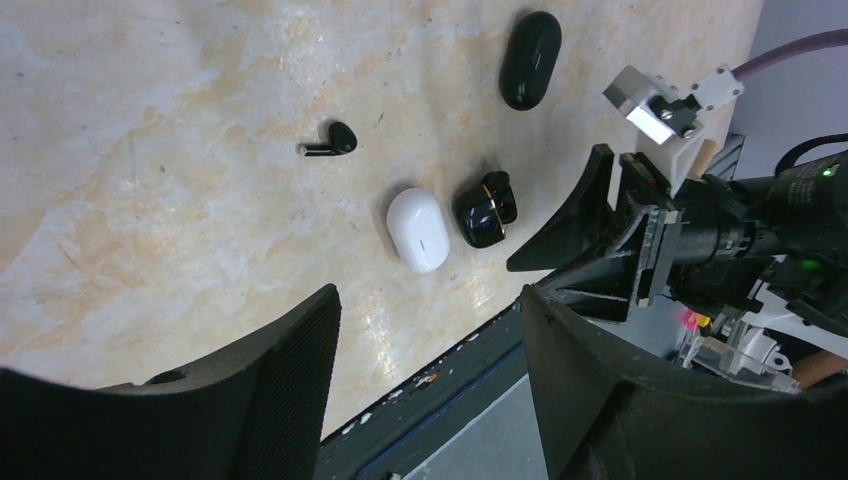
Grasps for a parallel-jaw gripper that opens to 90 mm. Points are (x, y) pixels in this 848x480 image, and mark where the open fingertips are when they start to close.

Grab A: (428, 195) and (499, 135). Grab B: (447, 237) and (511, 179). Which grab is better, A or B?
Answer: B

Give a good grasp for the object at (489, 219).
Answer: [[466, 162], [481, 254]]

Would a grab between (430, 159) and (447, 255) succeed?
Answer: No

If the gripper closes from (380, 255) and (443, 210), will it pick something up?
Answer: Yes

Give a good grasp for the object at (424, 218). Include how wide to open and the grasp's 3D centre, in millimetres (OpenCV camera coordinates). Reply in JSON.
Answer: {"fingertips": [[378, 251], [442, 205]], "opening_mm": 60, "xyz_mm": [-14, -9, 308]}

